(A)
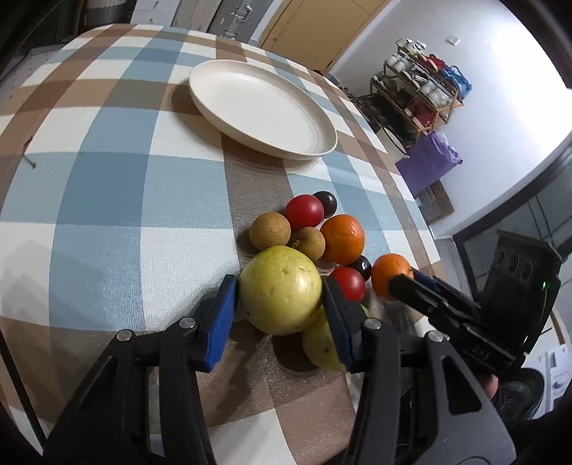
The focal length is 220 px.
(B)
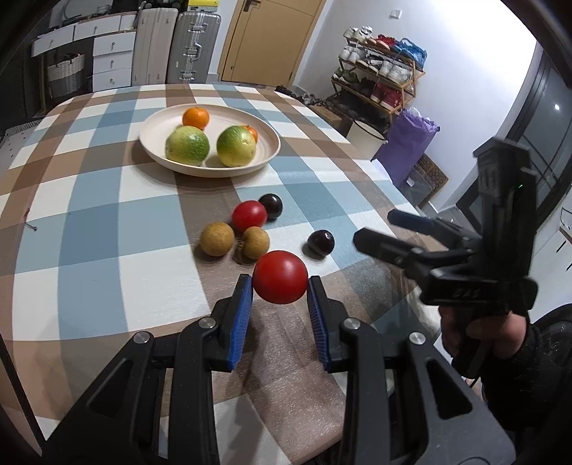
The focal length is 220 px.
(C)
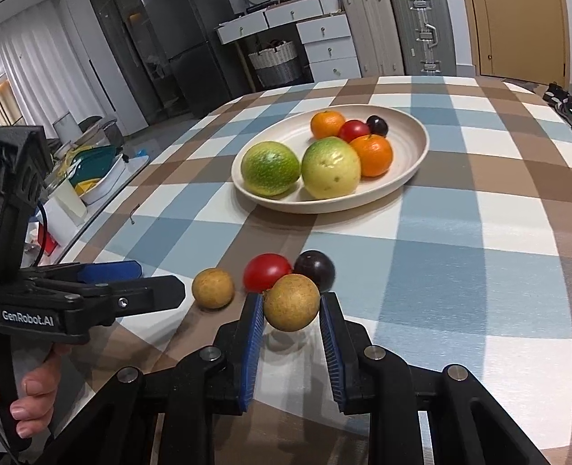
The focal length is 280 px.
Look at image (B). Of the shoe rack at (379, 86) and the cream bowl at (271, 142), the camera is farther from the shoe rack.
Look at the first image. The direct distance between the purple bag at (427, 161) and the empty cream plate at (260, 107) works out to 1309 mm.
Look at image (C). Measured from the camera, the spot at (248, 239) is 231 mm away.
